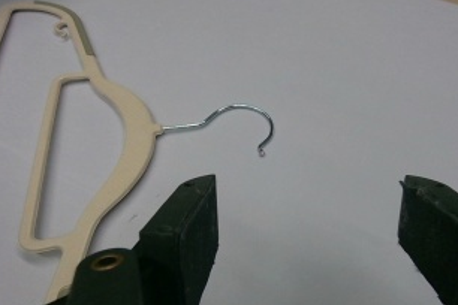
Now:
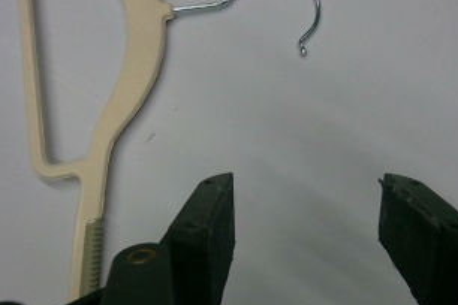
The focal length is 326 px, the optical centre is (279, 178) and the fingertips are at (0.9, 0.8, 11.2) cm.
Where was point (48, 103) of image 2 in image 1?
[47, 193]
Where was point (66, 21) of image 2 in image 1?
[77, 137]
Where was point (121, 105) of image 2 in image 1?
[112, 191]
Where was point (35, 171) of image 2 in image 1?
[20, 246]
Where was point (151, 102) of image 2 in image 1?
[137, 191]
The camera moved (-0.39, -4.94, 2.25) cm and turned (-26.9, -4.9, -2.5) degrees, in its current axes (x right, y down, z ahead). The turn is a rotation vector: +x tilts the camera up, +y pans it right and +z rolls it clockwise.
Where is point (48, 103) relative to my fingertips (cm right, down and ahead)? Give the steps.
Match in image 1: (47, 193)
Lens distortion: small
Corrected for the turn = (47, 193) rotated by (26.9, 4.9, 2.5) degrees = (70, 24)
Shift in y = 24 - 103 = -79 px
Pixels from centre = 24 - 178 = -154 px
Depth = (focal length × move down - pixels from centre × move ahead) / shift = (326 × (-4.94) - (-154) × 2.25) / (-79) = (-1610.44 - (-346.5)) / (-79) = -1263.94 / (-79) = 16.0 cm
Right of the camera = (x - centre x) × depth / focal length = (48 - 279) × 16.0 / 326 = -11.3 cm
Down from the camera = (y - centre y) × depth / focal length = (103 - 178) × 16.0 / 326 = -3.7 cm
Offset = (right, down, depth) - fingertips = (-11.3, -3.7, 16.0) - (0.9, 0.8, 11.2) = (-12.2, -4.5, 4.8) cm
Is that point where the fingertips would close? no
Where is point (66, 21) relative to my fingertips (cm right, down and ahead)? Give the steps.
Match in image 1: (77, 137)
Lens distortion: small
Corrected for the turn = (77, 137) rotated by (26.9, 4.9, 2.5) degrees = (85, -45)
Shift in y = -45 - 21 = -66 px
Pixels from centre = -45 - 178 = -223 px
Depth = (focal length × move down - pixels from centre × move ahead) / shift = (326 × (-4.94) - (-223) × 2.25) / (-66) = (-1610.44 - (-501.75)) / (-66) = -1108.69 / (-66) = 16.8 cm
Right of the camera ≈ -11.1 cm
Down from the camera ≈ -8.2 cm
Offset = (right, down, depth) - fingertips = (-11.1, -8.2, 16.8) - (0.9, 0.8, 11.2) = (-12.0, -9.0, 5.6) cm
Is that point where the fingertips would close? no
